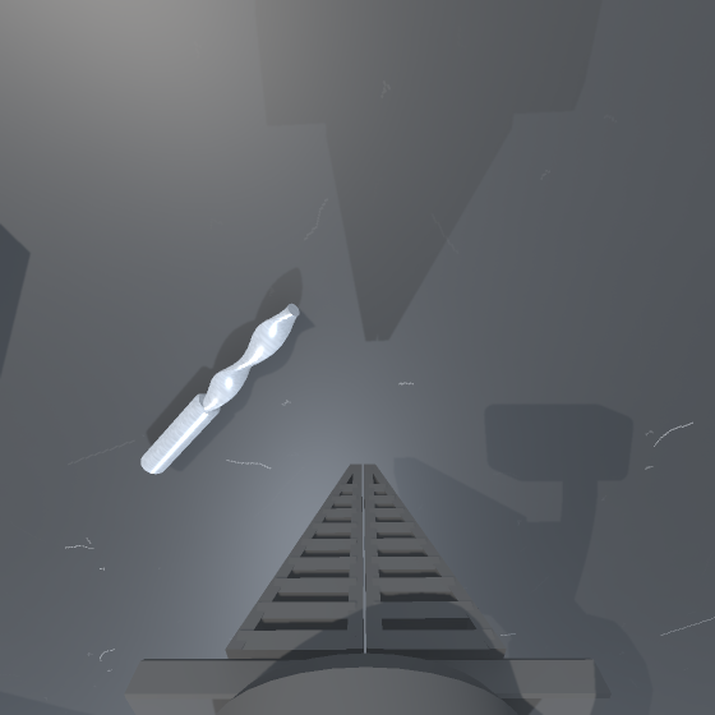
My fingers reach the drill bit at (218, 392) once I move 6.3 cm to the left, 2.0 cm up and 2.7 cm forward.
Aiming the end effector at the spot at (236, 141) requires, in the camera image, a move up.
To face the spot at (56, 211) head-on, the hand should translate 11.5 cm to the left and 9.3 cm up.
Relative to where the gripper currently aims, the spot at (469, 407) lies 5.2 cm to the right and 0.5 cm up.
Laterally, the spot at (236, 141) lies away from the gripper tips by 4.5 cm to the left.
The axial distance from the jaws to the spot at (236, 141) is 3.7 cm.
